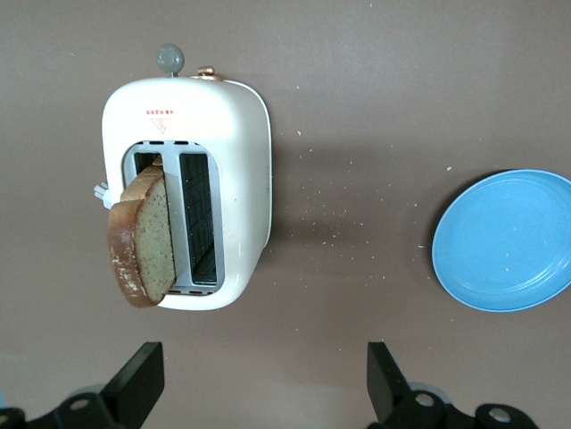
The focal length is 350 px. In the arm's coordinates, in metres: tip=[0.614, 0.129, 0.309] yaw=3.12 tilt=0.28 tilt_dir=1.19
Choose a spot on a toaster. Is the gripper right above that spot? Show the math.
Toaster: at (227, 178)
Going straight down, the gripper lands at: (304, 182)
Offset right in the image ≈ -0.057 m
Offset up in the image ≈ 0.045 m
Image right, in the arm's axes = (cos(yaw), sin(yaw)) = (cos(3.12), sin(3.12)) = (-1.000, 0.022)
Image up, in the arm's axes = (-sin(yaw), cos(yaw)) = (-0.022, -1.000)
Move = offset right · image right + offset up · image up = -0.057 · (-1.000, 0.022) + 0.045 · (-0.022, -1.000) = (0.056, -0.046) m
Goal = tip + move = (0.614, 0.129) + (0.056, -0.046) = (0.670, 0.083) m
Distance to move = √(0.056² + (-0.046)²) = 0.072 m
Lined up (within 0.02 m)? 0.072 ≥ 0.02, so no
